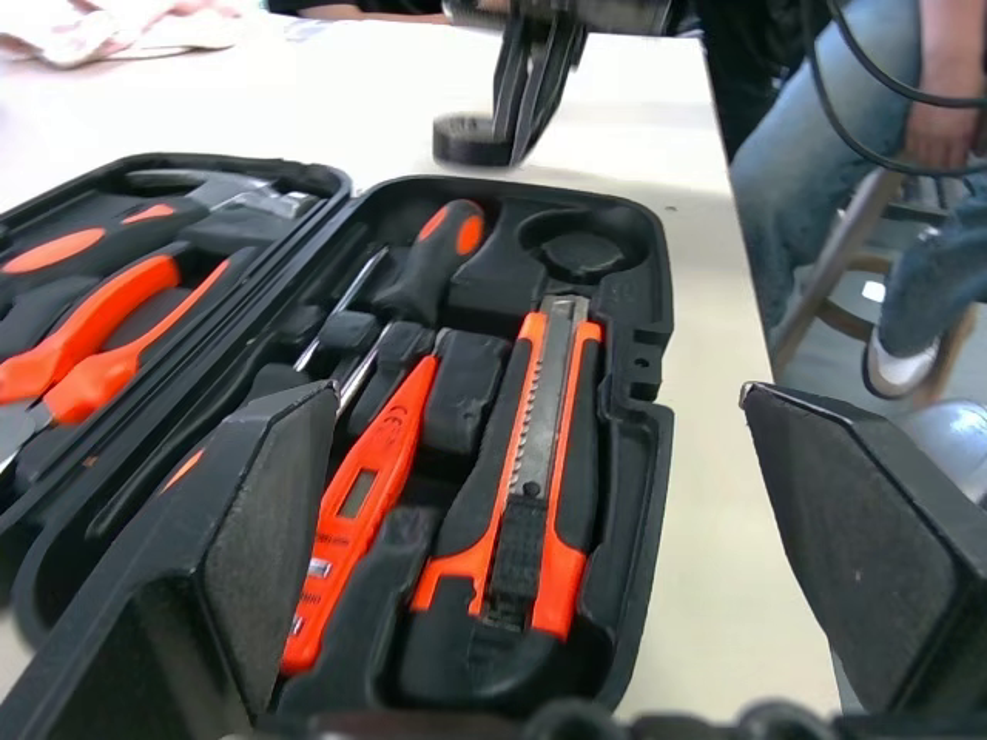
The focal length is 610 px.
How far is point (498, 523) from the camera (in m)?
0.157
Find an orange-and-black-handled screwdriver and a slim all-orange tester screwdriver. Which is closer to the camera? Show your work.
Orange-and-black-handled screwdriver: pixel (501, 577), depth ≈ 14.2 cm
Slim all-orange tester screwdriver: pixel (364, 489), depth ≈ 16.7 cm
Depths: 14.2 < 16.7
Closer to the camera: orange-and-black-handled screwdriver
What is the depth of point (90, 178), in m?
0.309
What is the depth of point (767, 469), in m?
0.096
